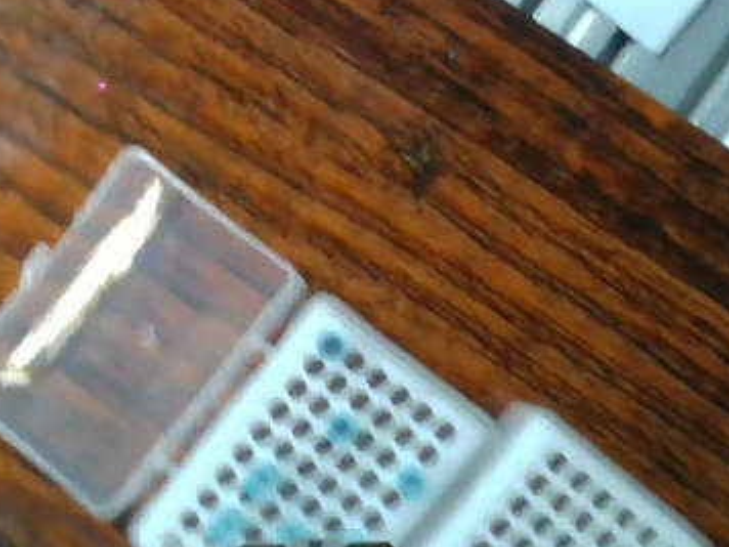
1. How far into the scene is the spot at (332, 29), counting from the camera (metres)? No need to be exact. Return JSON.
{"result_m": 0.39}
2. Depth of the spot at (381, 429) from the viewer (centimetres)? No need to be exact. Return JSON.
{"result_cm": 33}
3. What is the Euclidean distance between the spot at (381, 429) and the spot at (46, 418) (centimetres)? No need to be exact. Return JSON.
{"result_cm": 15}
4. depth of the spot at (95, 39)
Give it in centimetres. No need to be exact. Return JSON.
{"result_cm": 39}
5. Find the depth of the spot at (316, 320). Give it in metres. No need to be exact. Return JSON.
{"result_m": 0.33}
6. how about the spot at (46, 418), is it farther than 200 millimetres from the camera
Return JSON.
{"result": true}
